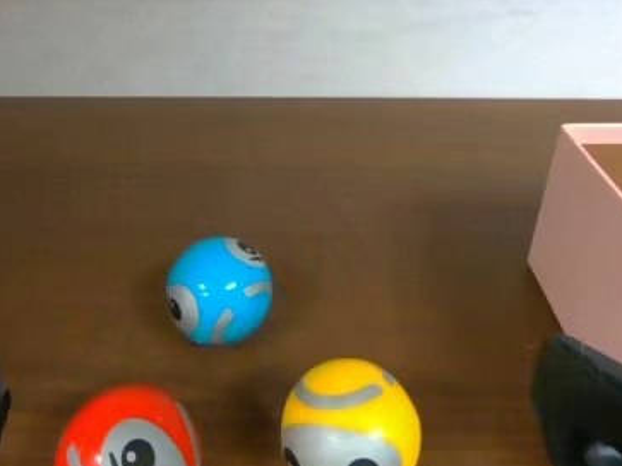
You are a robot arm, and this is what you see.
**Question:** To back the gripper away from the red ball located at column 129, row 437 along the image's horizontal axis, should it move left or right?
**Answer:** Right.

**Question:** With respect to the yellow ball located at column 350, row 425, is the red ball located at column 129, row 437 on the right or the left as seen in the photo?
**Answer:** Left.

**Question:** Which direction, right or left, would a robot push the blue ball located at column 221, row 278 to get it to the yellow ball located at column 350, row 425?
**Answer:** Right.

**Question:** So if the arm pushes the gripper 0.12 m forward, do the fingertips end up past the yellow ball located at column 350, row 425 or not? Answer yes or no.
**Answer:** Yes.

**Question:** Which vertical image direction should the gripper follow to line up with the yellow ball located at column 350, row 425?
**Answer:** Down.

